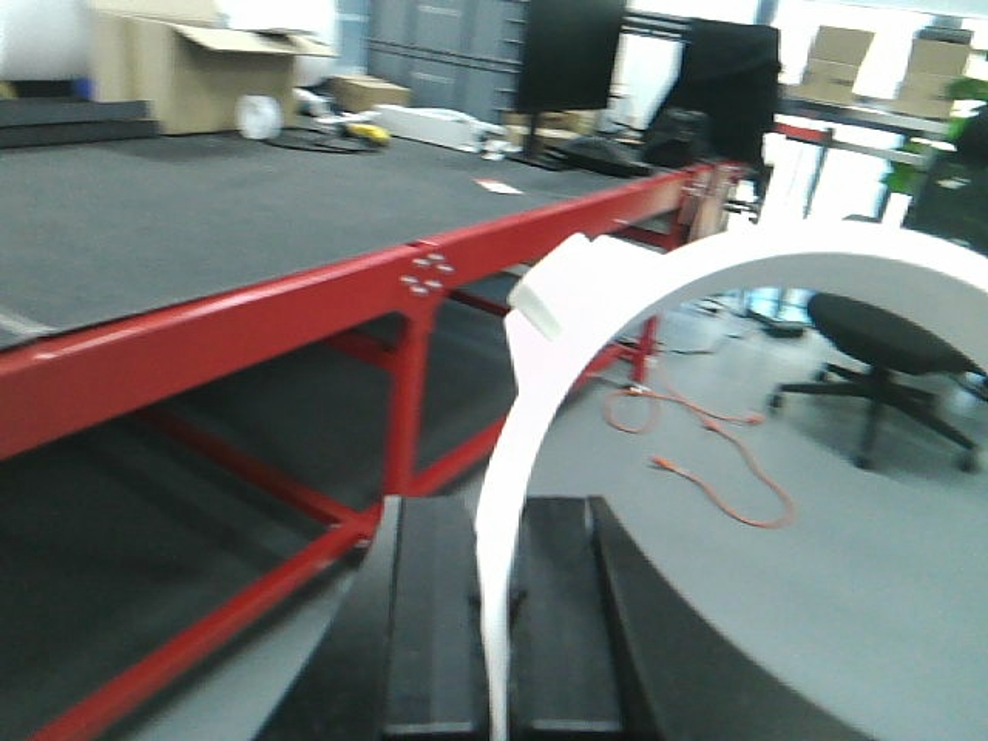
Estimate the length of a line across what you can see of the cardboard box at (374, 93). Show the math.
Physical span ≈ 23.8 cm
Endpoints: (332, 93), (409, 93)
Span in the image = 409 − 332 = 77 px
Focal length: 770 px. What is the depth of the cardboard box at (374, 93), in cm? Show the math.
Distance = focal length × physical span / span in the image = 770 × 23.8 / 77 = 238.0 cm
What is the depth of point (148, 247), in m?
1.12
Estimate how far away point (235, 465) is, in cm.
185.3
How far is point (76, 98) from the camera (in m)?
1.62
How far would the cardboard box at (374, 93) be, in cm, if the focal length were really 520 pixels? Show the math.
Distance = focal length × physical span / span in the image = 520 × 23.8 / 77 = 160.7 cm
